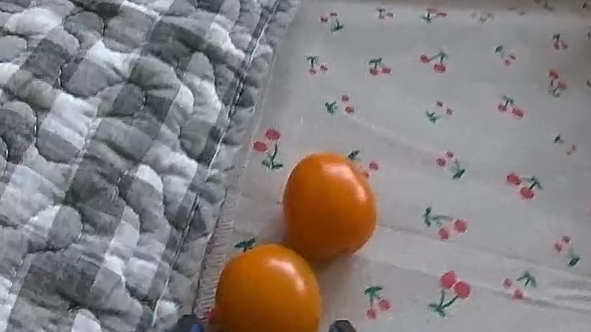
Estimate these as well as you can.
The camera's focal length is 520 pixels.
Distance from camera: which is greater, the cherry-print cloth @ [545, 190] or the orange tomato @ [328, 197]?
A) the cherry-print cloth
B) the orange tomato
A)
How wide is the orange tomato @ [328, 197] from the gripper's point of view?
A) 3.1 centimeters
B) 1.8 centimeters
A)
